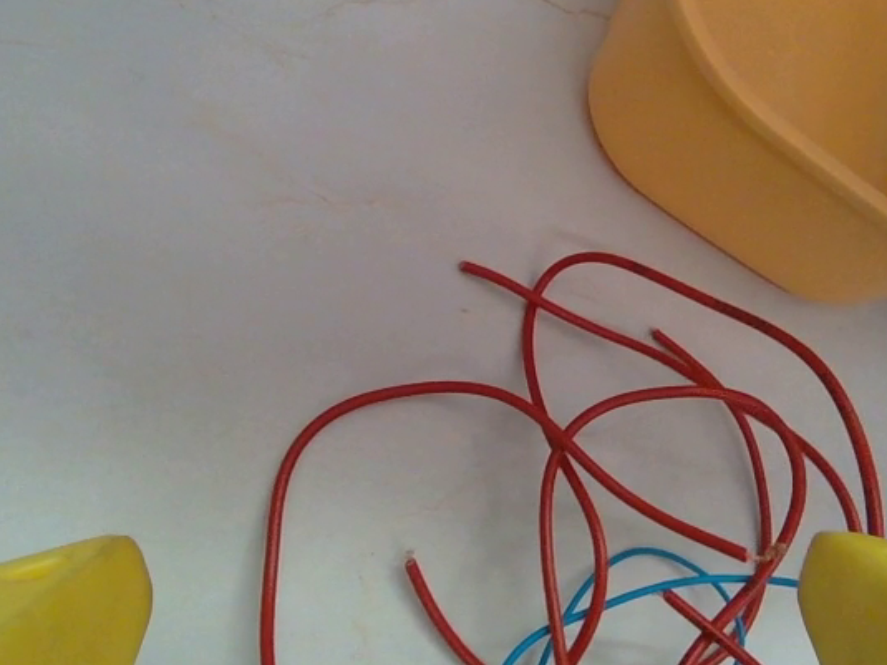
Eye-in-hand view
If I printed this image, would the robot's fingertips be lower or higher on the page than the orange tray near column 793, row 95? In the image, the robot's fingertips appear lower than the orange tray near column 793, row 95.
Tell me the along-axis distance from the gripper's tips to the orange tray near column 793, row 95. That'd be 22.6 cm.
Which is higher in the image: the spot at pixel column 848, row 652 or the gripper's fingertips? The gripper's fingertips are higher in the image.
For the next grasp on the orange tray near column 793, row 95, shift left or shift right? Hmm, right.
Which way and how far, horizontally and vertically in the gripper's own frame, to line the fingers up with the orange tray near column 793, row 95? Go 13.9 cm to the right and 4.1 cm up.
